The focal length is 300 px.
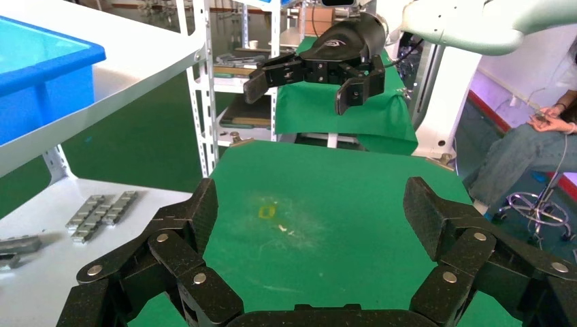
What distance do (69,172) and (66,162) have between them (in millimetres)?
34

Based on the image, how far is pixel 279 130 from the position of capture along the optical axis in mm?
1470

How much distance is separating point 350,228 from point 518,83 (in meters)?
2.993

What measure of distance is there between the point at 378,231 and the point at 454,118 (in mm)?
1555

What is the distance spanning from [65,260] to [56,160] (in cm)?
35.7

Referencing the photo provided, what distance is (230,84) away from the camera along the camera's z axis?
166.7 cm

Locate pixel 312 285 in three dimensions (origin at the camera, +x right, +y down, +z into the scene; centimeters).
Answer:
(3.7, 18.7, 46.9)

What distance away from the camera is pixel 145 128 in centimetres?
257.7

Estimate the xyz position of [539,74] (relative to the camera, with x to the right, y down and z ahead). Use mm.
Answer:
(2083, -771, 2443)

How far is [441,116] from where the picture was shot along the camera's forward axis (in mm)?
1828

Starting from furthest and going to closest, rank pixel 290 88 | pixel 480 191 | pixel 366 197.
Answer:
pixel 480 191
pixel 290 88
pixel 366 197

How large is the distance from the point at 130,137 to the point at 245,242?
7.540 ft

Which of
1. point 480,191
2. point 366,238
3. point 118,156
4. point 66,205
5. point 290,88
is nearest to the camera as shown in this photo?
point 366,238

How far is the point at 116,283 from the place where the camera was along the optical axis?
0.309 ft

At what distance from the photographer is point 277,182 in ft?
2.244

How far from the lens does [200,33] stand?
0.628 meters

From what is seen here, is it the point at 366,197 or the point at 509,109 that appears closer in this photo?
the point at 366,197

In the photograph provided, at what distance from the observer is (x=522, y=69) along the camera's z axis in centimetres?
264.1

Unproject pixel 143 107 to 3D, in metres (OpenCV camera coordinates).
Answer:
(-1.436, -0.585, 2.916)

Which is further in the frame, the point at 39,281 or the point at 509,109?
the point at 509,109

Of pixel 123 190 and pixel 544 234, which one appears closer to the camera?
pixel 123 190

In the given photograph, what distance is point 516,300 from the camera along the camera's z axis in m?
0.098

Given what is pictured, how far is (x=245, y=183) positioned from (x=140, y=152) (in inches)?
74.78
